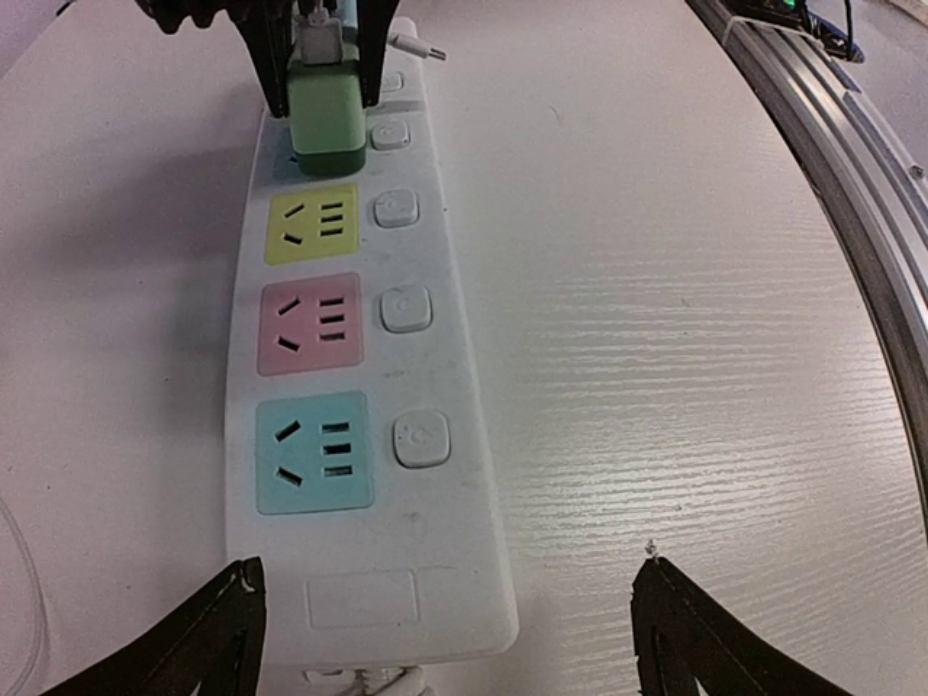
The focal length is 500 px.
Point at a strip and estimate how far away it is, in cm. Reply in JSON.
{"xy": [437, 538], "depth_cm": 12.1}
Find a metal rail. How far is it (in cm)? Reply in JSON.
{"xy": [841, 161], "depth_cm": 21.8}
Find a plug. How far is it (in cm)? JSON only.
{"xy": [326, 118], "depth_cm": 15.4}
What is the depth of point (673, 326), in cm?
18.2
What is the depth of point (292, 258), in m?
0.162
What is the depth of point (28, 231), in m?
0.220
